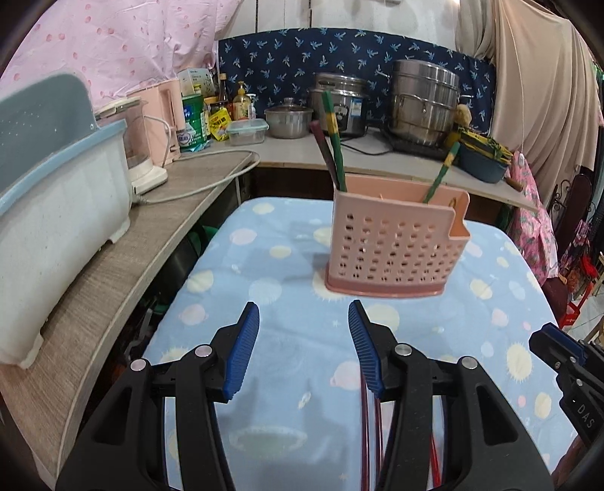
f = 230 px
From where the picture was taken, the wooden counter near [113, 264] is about 249 mm away.
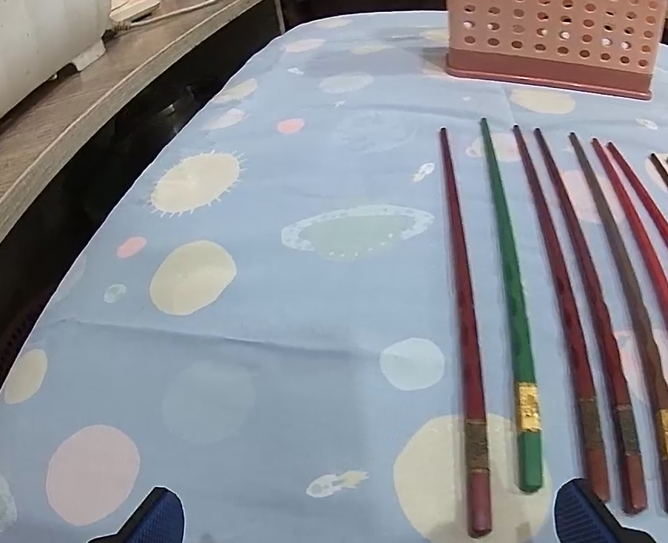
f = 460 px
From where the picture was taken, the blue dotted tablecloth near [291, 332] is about 189 mm away.
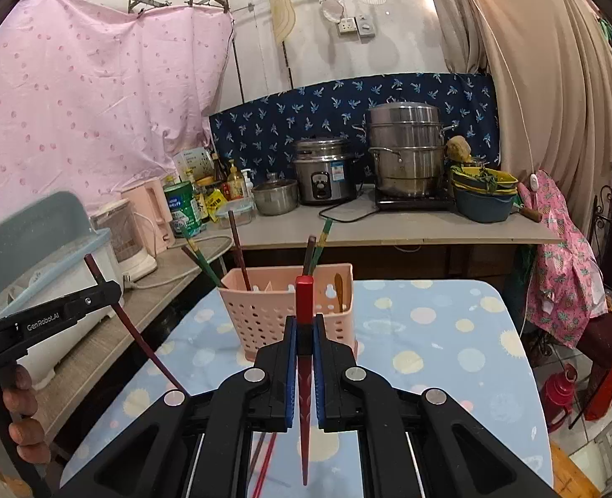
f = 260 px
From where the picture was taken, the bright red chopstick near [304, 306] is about 107 mm away.
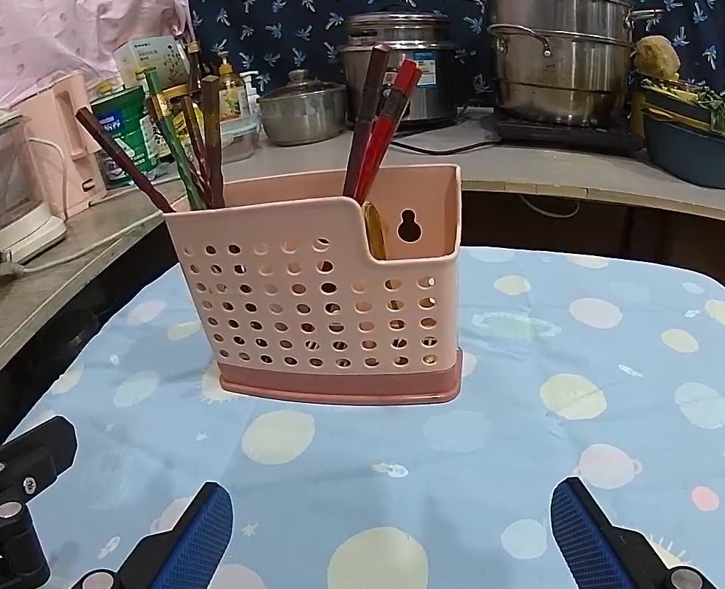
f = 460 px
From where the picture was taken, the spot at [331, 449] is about 274 mm away.
